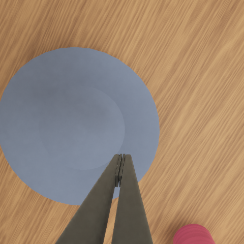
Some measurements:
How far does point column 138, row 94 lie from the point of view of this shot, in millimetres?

204 millimetres

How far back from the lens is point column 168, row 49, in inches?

8.2 inches

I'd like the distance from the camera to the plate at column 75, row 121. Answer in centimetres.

22.3 centimetres

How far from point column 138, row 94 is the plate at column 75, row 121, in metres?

0.073 metres

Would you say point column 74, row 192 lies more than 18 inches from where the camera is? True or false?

False

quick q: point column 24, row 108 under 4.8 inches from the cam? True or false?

False

